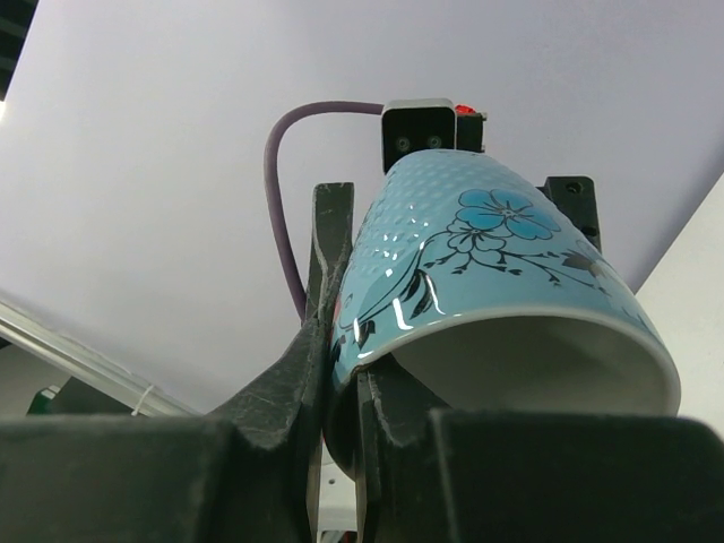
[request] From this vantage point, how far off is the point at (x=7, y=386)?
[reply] Roughly 326.4 cm.
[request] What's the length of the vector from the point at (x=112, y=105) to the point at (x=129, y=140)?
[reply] I get 5.2 cm.
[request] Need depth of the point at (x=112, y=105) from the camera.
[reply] Approximately 67.5 cm.
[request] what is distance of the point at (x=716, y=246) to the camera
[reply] 59.5 cm from the camera.
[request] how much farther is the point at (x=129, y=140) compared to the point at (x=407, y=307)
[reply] Something like 58.1 cm.
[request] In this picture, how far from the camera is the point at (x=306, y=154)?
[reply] 68.1 cm or so.
